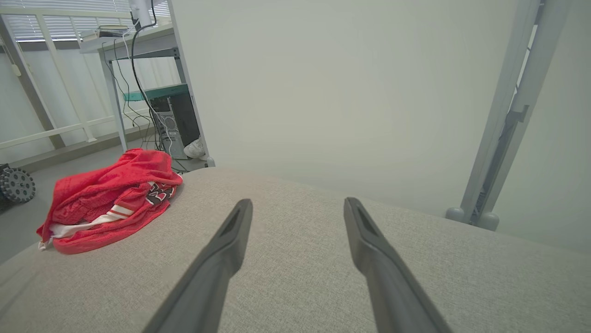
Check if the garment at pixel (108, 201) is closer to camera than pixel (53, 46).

yes

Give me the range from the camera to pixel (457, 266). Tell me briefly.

Estimated at 0.266 m.

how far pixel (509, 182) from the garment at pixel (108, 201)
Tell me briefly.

0.809 m or so.

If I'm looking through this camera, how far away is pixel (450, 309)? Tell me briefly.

Around 0.217 m.

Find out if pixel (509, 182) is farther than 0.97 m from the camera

no

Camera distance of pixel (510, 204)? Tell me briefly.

Estimated at 0.529 m.

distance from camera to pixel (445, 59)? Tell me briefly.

0.475 m.

